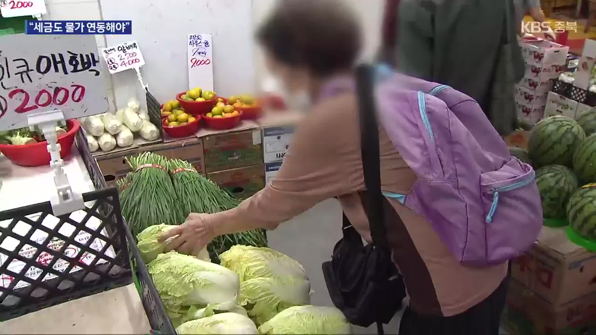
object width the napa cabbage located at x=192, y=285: 0.16 meters
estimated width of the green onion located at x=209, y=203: 0.15 meters
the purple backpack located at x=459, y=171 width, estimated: 0.29 meters
